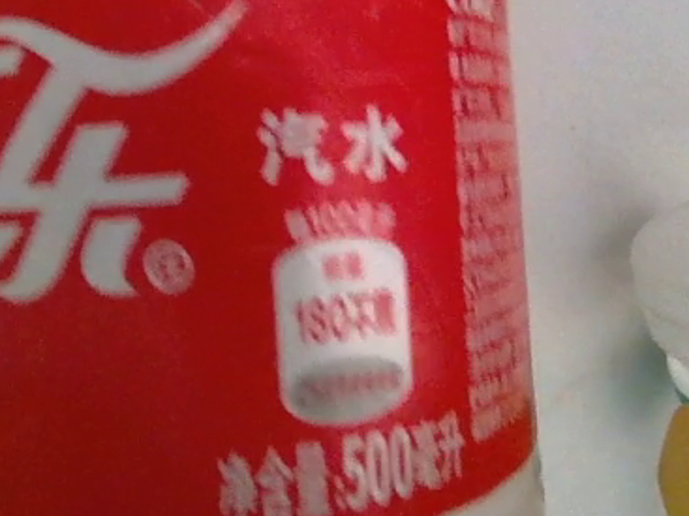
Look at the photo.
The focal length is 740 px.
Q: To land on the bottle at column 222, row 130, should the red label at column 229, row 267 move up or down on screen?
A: up
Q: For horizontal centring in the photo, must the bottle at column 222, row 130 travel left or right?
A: right
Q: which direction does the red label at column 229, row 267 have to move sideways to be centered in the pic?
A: right
